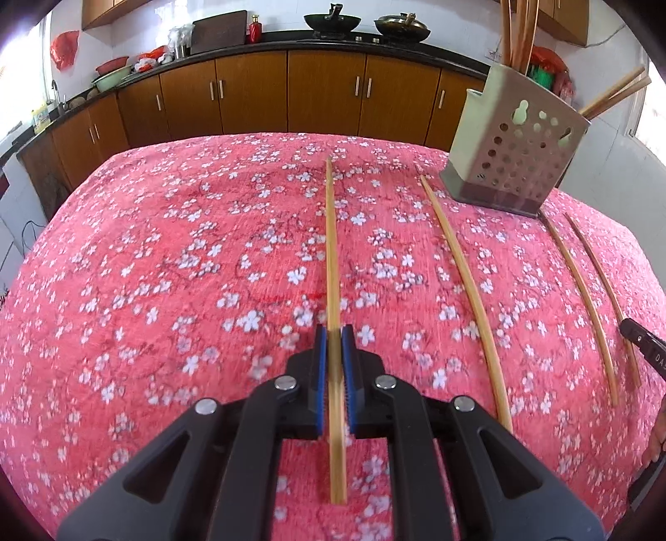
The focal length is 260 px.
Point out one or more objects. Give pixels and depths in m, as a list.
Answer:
- pink flowered tablecloth [167, 269]: 0.146 m
- holder [515, 150]: 0.170 m
- chopstick [331, 232]: 0.172 m

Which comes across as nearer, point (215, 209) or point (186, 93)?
point (215, 209)

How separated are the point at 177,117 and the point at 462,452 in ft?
5.507

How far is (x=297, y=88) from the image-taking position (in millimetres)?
1025

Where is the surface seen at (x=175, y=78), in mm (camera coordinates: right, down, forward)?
(-845, -1052, 888)

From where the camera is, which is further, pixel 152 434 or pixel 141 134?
pixel 141 134

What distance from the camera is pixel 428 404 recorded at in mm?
69

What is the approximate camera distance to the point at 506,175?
19.3 cm

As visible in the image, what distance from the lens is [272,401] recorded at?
0.064 metres

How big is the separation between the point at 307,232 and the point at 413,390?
0.130 meters

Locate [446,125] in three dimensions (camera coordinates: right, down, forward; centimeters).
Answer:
(62.7, -79.7, 112.3)

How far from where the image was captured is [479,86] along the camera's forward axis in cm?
90.2

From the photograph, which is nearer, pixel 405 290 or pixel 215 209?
pixel 405 290

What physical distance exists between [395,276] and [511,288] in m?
0.094

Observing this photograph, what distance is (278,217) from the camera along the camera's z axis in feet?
0.597

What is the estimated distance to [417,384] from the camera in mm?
114

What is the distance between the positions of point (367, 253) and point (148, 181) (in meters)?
0.245

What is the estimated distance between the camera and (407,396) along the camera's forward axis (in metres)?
0.066
